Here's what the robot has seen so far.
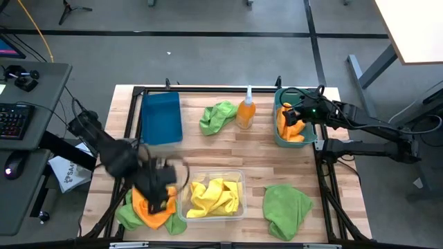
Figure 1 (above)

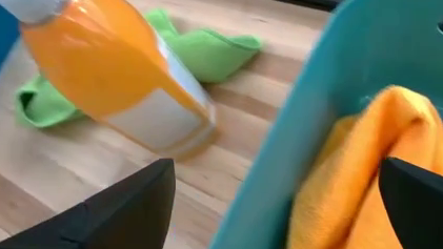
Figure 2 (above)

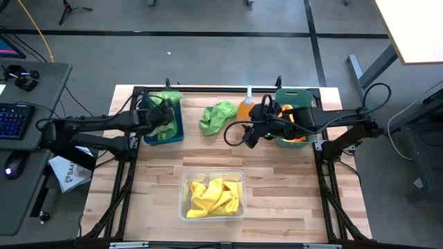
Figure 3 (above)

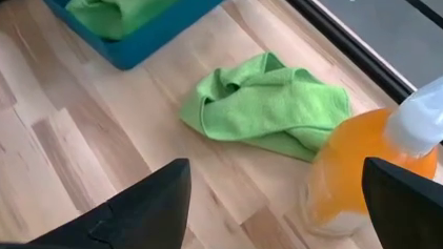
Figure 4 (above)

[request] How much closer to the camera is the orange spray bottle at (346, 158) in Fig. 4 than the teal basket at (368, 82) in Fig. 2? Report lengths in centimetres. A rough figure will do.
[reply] 5
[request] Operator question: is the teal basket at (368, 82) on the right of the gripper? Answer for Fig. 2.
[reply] Yes.
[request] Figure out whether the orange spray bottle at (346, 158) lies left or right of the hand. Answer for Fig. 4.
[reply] right
